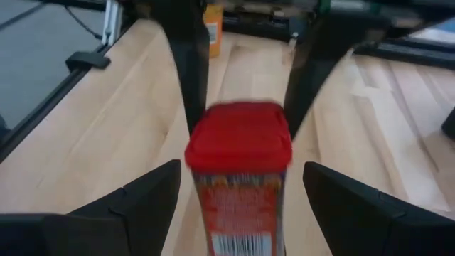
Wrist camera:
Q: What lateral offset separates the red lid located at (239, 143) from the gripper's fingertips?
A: left 0.5 cm
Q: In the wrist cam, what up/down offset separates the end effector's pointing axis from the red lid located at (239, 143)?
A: up 1.5 cm
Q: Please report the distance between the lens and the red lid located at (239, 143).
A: about 9.9 cm
